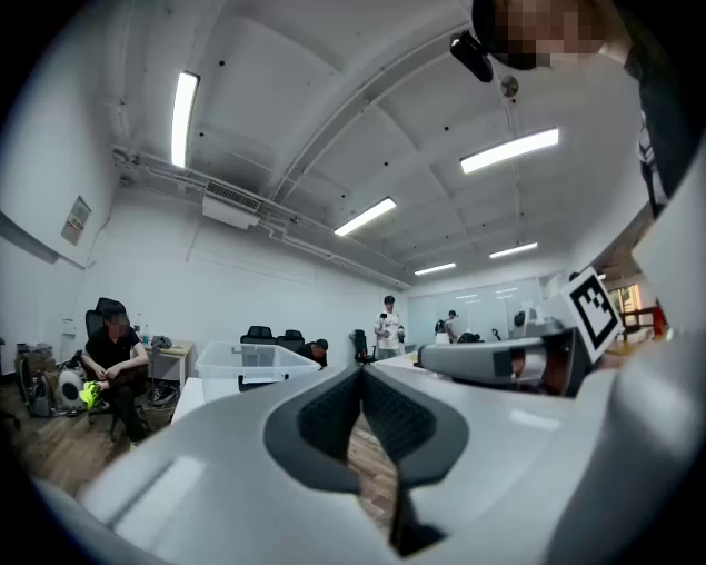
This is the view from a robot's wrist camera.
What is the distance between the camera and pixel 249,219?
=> 8.1 feet
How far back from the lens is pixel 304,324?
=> 11.3 feet
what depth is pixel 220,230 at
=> 8.4 feet
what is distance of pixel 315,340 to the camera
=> 11.6 feet
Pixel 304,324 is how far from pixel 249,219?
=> 7.5 feet
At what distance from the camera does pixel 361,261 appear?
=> 15.5 feet
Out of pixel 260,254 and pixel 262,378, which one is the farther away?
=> pixel 260,254
